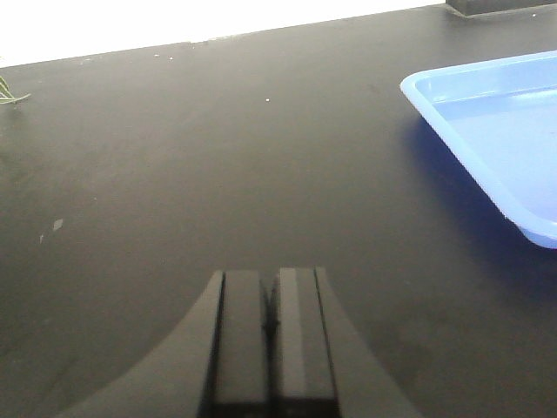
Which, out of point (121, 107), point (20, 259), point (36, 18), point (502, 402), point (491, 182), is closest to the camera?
point (502, 402)

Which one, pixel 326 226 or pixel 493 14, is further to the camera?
pixel 493 14

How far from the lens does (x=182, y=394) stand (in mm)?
66

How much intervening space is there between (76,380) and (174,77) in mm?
475

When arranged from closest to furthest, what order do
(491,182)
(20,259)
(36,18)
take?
(491,182) < (20,259) < (36,18)

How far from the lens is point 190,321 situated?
9.0 cm

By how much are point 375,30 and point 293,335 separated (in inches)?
26.82

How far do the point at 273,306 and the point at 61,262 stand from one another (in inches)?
11.19

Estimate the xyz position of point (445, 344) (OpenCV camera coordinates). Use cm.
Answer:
(9.5, 8.3, 23.4)

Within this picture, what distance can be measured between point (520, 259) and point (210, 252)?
208 millimetres

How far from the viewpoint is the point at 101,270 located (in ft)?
1.039

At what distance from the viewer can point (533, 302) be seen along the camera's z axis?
247mm

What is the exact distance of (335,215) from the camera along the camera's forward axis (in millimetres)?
333

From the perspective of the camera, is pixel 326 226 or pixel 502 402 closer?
pixel 502 402

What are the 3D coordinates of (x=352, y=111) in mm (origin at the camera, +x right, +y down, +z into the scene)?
(91, -87, 471)

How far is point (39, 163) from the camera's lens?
1.534 ft

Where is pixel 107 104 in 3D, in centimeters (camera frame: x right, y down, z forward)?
(-21.8, -11.4, 58.0)

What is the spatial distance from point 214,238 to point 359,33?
488 mm

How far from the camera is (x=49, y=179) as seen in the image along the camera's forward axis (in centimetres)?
43.4

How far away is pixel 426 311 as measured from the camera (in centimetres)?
25.3

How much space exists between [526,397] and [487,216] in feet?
0.440

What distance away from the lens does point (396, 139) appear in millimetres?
409

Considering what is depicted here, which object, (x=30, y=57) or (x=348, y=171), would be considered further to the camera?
(x=30, y=57)
